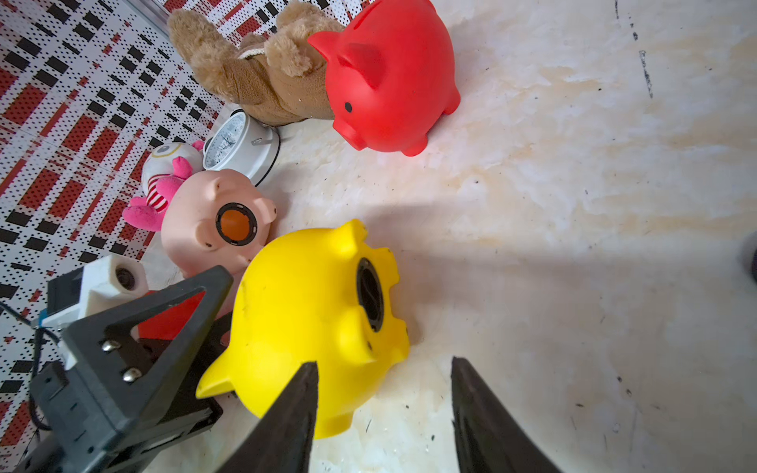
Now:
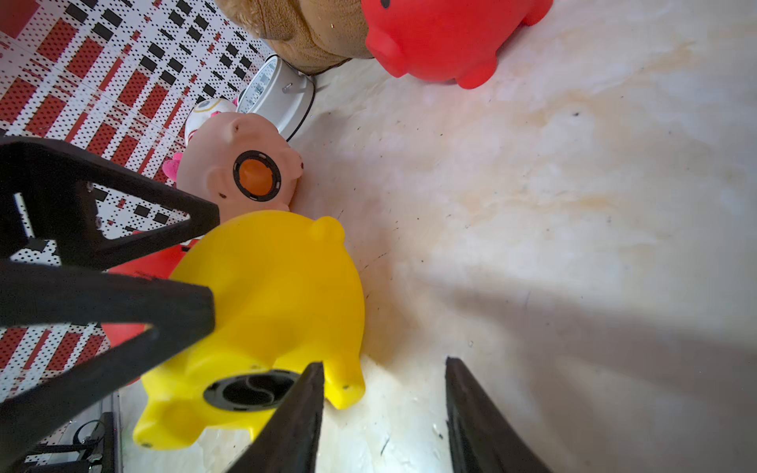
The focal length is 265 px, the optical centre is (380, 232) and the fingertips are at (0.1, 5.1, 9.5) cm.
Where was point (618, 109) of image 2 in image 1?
[498, 181]
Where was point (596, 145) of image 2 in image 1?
[488, 203]
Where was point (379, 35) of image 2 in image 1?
[343, 125]
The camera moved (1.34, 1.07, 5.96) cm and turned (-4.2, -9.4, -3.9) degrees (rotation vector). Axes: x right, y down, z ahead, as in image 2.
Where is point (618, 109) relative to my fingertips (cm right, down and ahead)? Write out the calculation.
Same point in image 1: (498, 181)
Lens distortion: small
Without the rotation = (498, 181) rotated by (4.2, 9.4, 3.9) degrees = (562, 165)
Shift in x = 562 − 618 = -56 px
Pixels from centre = 562 − 380 = 182 px
Depth = (focal length × move right − pixels from centre × move ahead) / shift = (265 × 1.34 − 182 × 5.96) / (-56) = (355.1 − 1084.72) / (-56) = -729.62 / (-56) = 13.0 cm
Right of the camera ≈ 11.7 cm
Down from the camera ≈ -5.6 cm
From the fingertips = (right, down, depth) − fingertips = (11.7, -5.6, 13.0) − (0.1, 5.1, 9.5) = (11.6, -10.7, 3.5) cm
Would the fingertips close on that exact spot? no
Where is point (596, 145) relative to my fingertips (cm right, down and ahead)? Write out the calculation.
Same point in image 1: (488, 203)
Lens distortion: small
Without the rotation = (488, 203) rotated by (4.2, 9.4, 3.9) degrees = (547, 189)
Shift in x = 547 − 596 = -49 px
Pixels from centre = 547 − 380 = 167 px
Depth = (focal length × move right − pixels from centre × move ahead) / shift = (265 × 1.34 − 167 × 5.96) / (-49) = (355.1 − 995.32) / (-49) = -640.22 / (-49) = 13.1 cm
Right of the camera ≈ 10.7 cm
Down from the camera ≈ -4.0 cm
From the fingertips = (right, down, depth) − fingertips = (10.7, -4.0, 13.1) − (0.1, 5.1, 9.5) = (10.6, -9.1, 3.6) cm
Would the fingertips close on that exact spot? no
